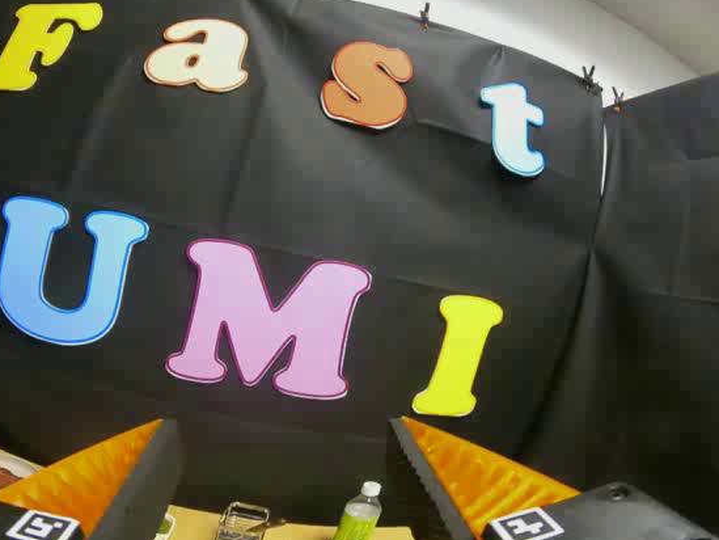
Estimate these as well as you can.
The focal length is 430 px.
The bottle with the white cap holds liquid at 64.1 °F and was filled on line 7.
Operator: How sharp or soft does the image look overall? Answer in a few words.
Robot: Slightly soft, but letters are legible
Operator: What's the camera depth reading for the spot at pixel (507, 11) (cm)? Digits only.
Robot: 116
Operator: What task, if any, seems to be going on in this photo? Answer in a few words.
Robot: No clear task under way yet
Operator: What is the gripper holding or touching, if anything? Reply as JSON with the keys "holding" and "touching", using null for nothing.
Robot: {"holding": null, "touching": null}
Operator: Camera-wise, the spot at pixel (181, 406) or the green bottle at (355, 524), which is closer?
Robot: green bottle at (355, 524)
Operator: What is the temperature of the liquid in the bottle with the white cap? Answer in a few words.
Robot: 64.1 °F
